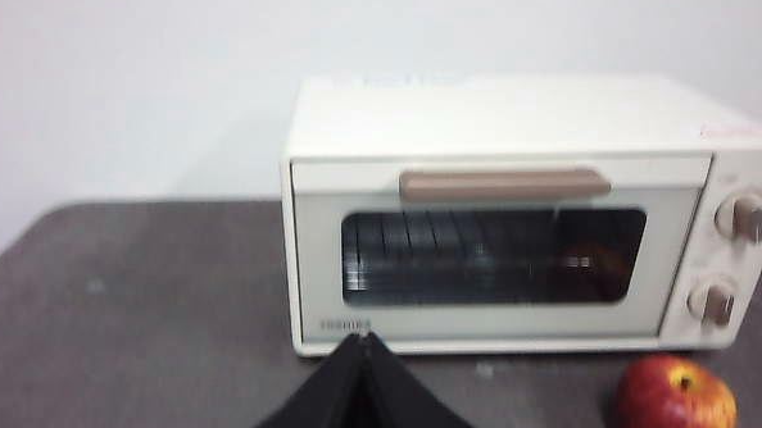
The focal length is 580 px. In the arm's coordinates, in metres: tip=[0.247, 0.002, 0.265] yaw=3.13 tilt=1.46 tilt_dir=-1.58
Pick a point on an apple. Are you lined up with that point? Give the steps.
Apple: pixel (675, 408)
Spot straight below the gripper: below the image
Error right in the image ~ 0.206 m
Error up in the image ~ 0.194 m
Image right, in the arm's axes = (cos(yaw), sin(yaw)) = (cos(3.13), sin(3.13)) = (-1.000, 0.012)
Image up, in the arm's axes = (-sin(yaw), cos(yaw)) = (-0.012, -1.000)
Move = error right * image right + error up * image up = 0.206 * (-1.000, 0.012) + 0.194 * (-0.012, -1.000) = (-0.208, -0.192) m
New position = tip + move = (0.247, 0.002) + (-0.208, -0.192) = (0.039, -0.190) m
Distance to move = sqrt((-0.208)**2 + (-0.192)**2) = 0.283 m
Lined up (within 0.02 m)? 0.283 >= 0.02, so no
